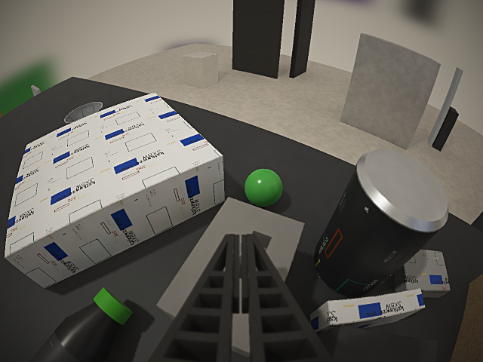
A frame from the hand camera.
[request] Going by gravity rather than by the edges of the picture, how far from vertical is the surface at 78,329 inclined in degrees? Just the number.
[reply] 71
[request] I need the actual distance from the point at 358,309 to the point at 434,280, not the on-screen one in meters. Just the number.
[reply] 0.11
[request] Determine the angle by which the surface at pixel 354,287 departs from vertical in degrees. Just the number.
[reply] 0
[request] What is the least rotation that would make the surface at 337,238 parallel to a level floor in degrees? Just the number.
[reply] 90
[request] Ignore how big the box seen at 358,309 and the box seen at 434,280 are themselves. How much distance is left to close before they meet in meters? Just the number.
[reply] 0.01
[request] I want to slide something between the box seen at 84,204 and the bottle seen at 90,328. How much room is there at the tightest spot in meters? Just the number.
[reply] 0.04
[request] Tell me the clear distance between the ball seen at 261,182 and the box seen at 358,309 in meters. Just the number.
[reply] 0.11
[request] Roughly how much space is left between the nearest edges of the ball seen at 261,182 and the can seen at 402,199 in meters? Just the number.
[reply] 0.06
